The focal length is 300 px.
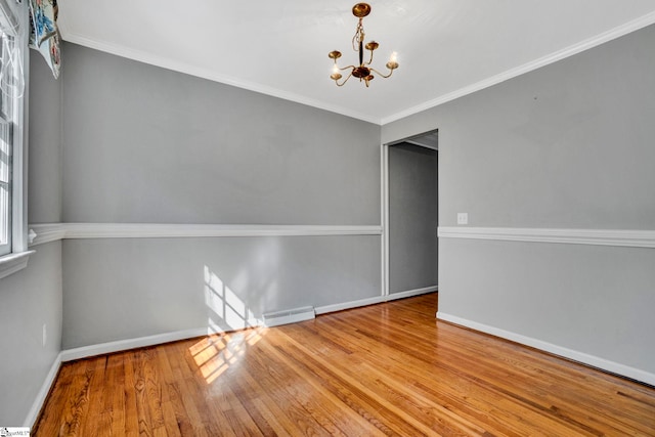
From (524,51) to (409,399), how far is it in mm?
2841

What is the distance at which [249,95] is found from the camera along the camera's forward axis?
3.16 m

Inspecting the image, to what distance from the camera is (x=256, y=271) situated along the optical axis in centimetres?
317

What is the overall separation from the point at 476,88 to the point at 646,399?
2.80 m

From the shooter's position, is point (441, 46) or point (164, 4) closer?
point (164, 4)

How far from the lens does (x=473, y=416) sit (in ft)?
5.65

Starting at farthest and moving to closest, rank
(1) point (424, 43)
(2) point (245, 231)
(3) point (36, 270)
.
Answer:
(2) point (245, 231), (1) point (424, 43), (3) point (36, 270)

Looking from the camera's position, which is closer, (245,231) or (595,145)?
(595,145)

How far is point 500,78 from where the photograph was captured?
291 cm

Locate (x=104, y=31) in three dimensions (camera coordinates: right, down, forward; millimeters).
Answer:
(-1693, -1425, 2303)

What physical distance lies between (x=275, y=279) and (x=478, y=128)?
2.66 meters

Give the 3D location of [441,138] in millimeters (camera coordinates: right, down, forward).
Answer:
(1299, -909, 3447)

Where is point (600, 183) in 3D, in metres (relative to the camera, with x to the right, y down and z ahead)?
(2.10, -0.27, 2.33)

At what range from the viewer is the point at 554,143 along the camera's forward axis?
2576mm

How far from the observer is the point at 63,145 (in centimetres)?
231

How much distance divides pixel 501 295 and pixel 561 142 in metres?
1.45

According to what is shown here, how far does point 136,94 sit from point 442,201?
319cm

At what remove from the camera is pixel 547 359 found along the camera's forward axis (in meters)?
2.45

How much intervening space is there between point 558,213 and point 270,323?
2857 mm

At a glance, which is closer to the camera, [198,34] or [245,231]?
[198,34]

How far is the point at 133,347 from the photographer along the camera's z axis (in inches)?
100

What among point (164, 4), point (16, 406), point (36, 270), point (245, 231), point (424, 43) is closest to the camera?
point (16, 406)

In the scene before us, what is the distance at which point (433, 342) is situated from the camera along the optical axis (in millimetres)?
2791
